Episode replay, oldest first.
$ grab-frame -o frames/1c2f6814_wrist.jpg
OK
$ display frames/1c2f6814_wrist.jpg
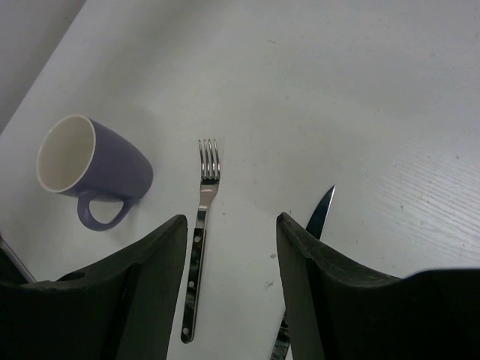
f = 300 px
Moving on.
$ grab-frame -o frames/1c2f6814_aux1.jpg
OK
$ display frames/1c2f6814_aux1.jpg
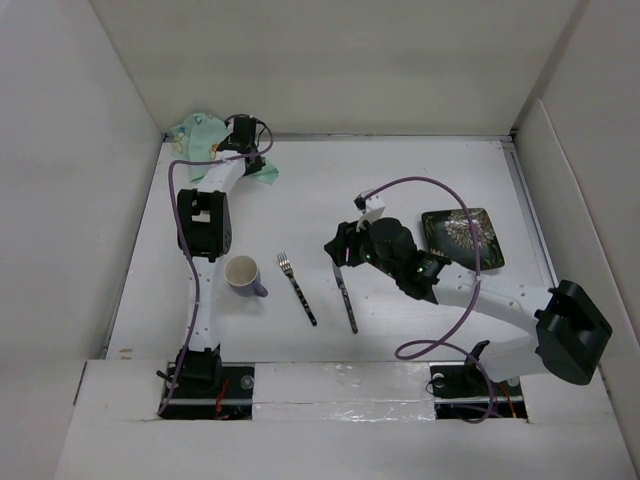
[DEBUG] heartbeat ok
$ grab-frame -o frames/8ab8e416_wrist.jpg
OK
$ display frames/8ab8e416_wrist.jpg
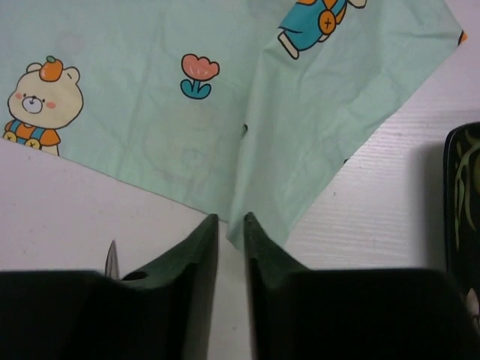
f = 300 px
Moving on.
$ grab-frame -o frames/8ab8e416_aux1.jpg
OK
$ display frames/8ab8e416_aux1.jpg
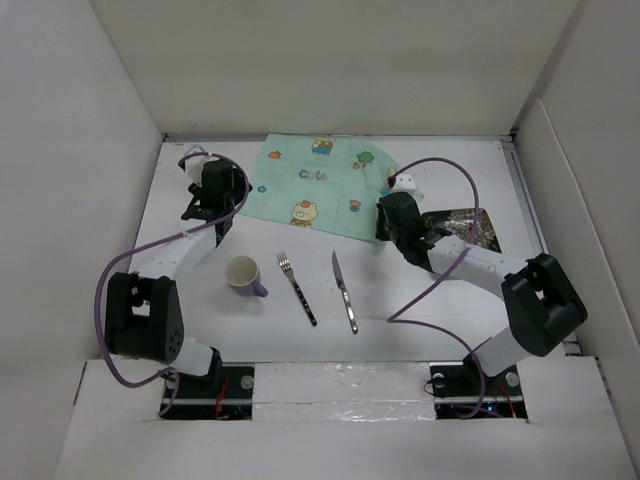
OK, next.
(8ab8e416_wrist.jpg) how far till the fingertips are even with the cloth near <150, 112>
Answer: 5.0 in.
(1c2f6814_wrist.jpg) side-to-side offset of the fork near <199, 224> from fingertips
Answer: 1.6 in left.
